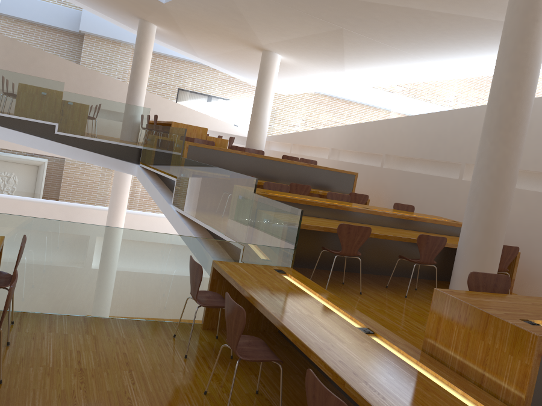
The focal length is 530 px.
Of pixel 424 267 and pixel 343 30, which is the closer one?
pixel 424 267

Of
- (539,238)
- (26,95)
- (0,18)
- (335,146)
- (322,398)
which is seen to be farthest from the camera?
(0,18)

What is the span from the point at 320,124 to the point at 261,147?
2079 mm

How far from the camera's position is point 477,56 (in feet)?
26.2

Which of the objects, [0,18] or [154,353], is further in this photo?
[0,18]

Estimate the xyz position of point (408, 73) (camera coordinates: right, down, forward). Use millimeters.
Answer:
(2617, -2462, 10057)

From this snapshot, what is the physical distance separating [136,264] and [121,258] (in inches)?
5.3

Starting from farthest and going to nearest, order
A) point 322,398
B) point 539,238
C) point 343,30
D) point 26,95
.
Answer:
point 26,95
point 343,30
point 539,238
point 322,398

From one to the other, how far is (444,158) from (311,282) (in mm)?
5081

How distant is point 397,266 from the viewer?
669 cm

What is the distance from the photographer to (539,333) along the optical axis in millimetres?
2520

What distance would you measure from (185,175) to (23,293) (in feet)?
13.0

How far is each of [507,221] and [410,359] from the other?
285cm

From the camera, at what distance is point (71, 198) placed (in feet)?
48.4

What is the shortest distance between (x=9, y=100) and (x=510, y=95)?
8.39m

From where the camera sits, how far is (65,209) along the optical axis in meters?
14.5

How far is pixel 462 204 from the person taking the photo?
26.7ft

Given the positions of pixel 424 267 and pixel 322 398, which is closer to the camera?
pixel 322 398

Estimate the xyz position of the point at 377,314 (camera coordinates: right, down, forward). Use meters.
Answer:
(0.95, 0.99, 4.72)

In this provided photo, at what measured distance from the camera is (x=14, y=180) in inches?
558

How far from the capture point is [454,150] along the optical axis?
8442 millimetres

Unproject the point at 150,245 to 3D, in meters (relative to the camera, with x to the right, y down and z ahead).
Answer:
(-1.01, 0.36, 4.55)

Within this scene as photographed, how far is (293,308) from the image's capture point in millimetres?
3581
